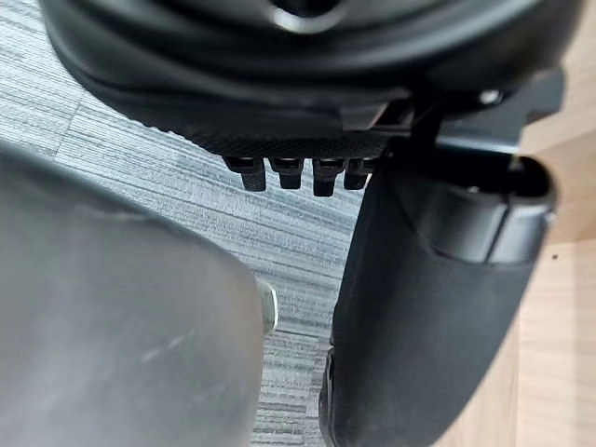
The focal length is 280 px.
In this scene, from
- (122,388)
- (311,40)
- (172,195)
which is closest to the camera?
(311,40)

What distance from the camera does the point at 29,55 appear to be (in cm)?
41.0

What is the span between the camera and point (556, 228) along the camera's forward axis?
0.537 metres

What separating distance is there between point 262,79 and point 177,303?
7.2 centimetres

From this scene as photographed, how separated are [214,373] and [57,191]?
0.067 m

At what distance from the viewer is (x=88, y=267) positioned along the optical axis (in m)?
0.070

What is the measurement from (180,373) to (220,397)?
0.020m

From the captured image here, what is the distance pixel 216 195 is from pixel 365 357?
487 millimetres

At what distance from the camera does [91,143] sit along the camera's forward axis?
0.431 meters

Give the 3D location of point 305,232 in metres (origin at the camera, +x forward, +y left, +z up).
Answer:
(0.559, 0.009, 0.009)

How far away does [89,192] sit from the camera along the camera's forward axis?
0.071 m

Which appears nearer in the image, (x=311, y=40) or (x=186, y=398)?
(x=311, y=40)

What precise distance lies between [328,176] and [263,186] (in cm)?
3.6

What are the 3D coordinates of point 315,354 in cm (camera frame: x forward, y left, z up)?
(53.2, -0.9, -22.6)

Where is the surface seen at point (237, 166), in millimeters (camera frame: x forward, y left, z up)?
(106, 28, 27)

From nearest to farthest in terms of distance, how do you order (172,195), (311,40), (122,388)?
1. (311,40)
2. (122,388)
3. (172,195)

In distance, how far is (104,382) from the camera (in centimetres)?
6.0

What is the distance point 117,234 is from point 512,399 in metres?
0.768

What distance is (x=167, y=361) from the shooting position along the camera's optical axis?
0.077m

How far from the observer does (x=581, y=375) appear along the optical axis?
49.3 cm

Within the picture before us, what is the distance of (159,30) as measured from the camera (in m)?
0.038

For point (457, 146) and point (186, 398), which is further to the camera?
point (186, 398)

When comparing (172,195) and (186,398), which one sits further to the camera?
(172,195)
